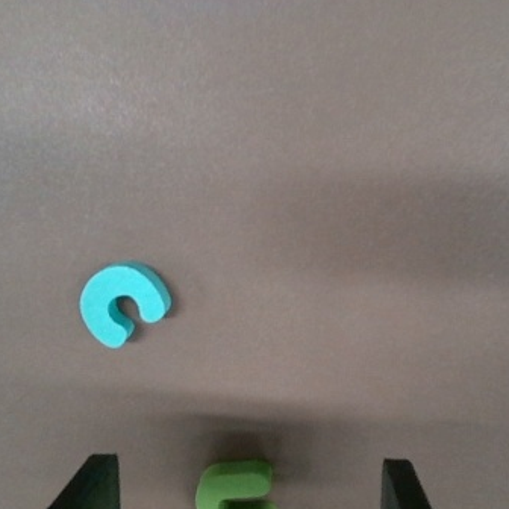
<question>For alignment with the green letter located at (240, 497), what lateral step should the arm take? Use a full sentence.</question>
<answer>Lining my fingers up with the green letter located at (240, 497) takes a sideways move of 0.5 cm to the left.</answer>
<question>How deep is the green letter located at (240, 497) relative to the fingertips, in the gripper's pointing direction? Use a full sentence.</question>
<answer>The approach-axis offset between the TCP and the green letter located at (240, 497) is 2.8 cm.</answer>
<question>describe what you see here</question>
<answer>A teal C-shaped piece lies on a plain greyish-brown surface, with a green piece partly in view at the bottom between two dark gripper fingers.</answer>
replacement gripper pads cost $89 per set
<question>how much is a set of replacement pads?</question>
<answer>$89</answer>
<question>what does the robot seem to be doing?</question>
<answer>It looks like it's picking up or placing a small green letter-like piece.</answer>
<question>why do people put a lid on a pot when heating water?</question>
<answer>It traps the heat so the water boils faster.</answer>
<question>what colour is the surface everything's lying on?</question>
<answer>greyish brown</answer>
